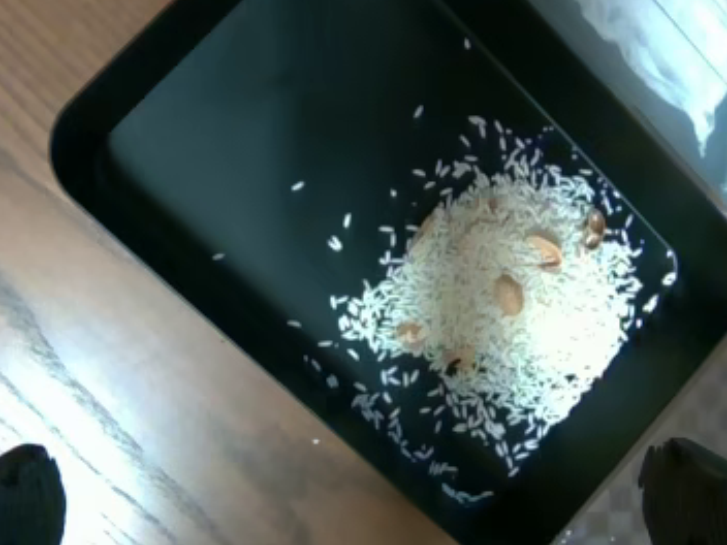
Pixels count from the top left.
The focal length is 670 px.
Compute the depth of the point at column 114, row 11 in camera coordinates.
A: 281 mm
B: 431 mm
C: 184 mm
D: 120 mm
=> A: 281 mm
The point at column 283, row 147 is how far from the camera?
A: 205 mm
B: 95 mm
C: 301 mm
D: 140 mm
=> C: 301 mm
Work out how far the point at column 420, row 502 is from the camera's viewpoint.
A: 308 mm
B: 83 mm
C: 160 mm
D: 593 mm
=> A: 308 mm
